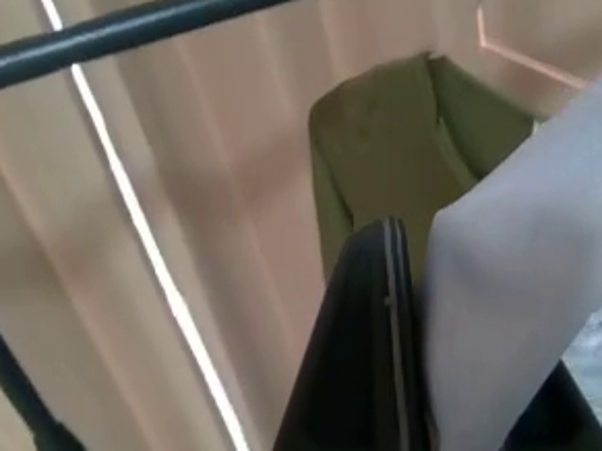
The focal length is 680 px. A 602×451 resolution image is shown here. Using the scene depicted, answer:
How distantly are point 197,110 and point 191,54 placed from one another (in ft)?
0.192

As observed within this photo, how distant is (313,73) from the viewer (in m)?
0.745

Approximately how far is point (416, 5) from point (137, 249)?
415mm

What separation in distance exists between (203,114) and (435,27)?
0.272 m

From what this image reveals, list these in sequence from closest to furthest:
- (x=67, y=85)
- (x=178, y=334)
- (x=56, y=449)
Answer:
1. (x=56, y=449)
2. (x=67, y=85)
3. (x=178, y=334)

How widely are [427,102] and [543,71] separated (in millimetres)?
297

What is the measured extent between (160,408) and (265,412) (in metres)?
0.154

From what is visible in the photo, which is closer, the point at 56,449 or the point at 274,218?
the point at 56,449

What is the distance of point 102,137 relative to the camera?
2.347 feet

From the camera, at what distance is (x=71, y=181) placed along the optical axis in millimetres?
730

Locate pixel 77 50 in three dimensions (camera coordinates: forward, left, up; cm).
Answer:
(38.0, 11.9, 9.4)

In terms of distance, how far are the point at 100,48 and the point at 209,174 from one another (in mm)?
390

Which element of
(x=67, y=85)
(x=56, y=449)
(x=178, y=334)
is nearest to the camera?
(x=56, y=449)

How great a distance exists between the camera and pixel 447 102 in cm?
55.9

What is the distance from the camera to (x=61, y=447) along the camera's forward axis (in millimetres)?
542

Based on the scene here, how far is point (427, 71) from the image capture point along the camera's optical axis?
562 millimetres

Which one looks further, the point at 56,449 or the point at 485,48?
the point at 485,48

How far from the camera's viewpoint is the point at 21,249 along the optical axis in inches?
29.51

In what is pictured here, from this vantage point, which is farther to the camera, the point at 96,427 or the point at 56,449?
the point at 96,427

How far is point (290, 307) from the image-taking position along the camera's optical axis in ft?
2.939

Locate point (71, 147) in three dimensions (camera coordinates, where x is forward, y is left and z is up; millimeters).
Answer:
(713, 232, 78)

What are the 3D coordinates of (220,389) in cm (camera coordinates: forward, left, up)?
(92.7, 11.0, -22.7)

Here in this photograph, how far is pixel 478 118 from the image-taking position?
21.38 inches
